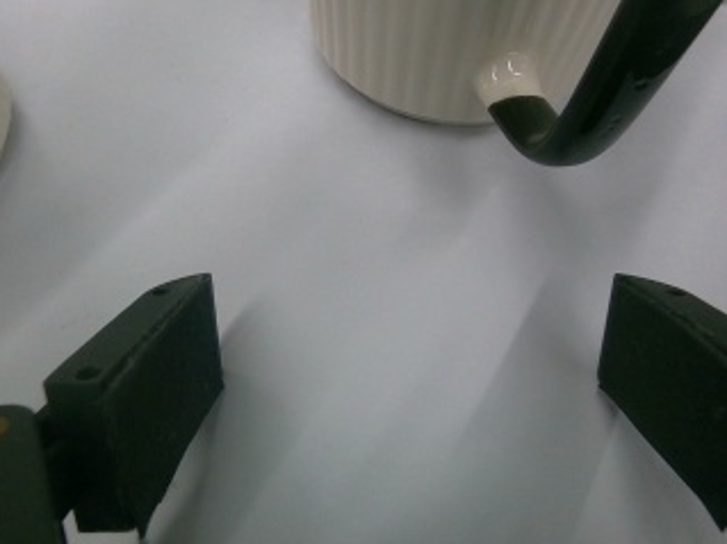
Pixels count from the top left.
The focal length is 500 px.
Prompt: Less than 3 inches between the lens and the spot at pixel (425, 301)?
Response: no

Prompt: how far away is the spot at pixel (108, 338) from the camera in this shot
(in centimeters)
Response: Approximately 6.8 centimeters.

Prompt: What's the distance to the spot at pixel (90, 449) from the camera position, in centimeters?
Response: About 6.0 centimeters from the camera.

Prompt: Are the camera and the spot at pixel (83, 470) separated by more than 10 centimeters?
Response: no

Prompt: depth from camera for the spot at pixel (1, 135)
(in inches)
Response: 4.8 inches from the camera.

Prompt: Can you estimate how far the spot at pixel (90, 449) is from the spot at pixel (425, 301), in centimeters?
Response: Looks like 7.3 centimeters.

